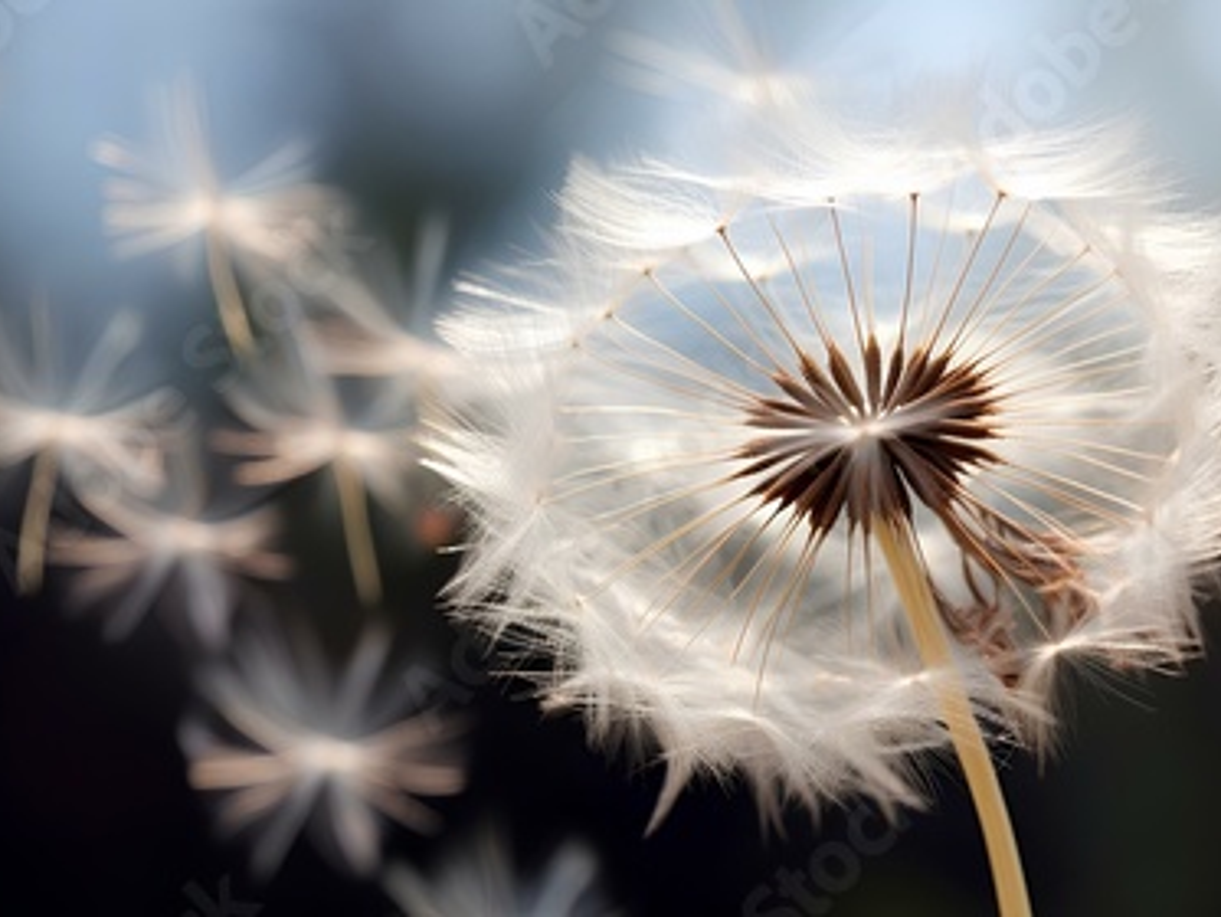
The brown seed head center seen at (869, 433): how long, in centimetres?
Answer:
It's 1.3 centimeters long.
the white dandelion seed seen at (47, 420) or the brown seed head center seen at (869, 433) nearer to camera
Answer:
That would be the brown seed head center.
